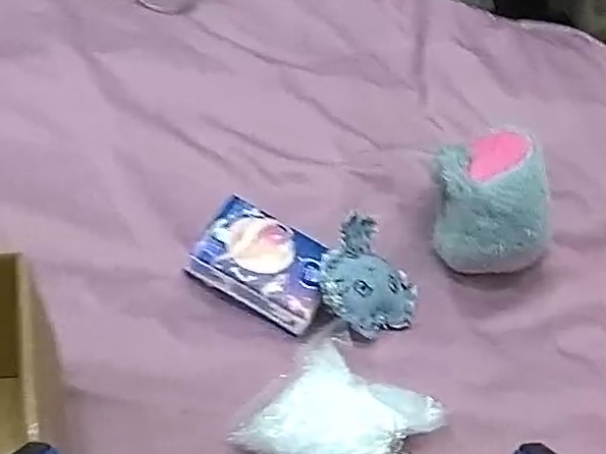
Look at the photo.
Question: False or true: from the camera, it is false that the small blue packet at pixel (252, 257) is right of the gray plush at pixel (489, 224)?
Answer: True.

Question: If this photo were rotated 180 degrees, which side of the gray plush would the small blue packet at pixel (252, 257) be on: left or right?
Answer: Right.

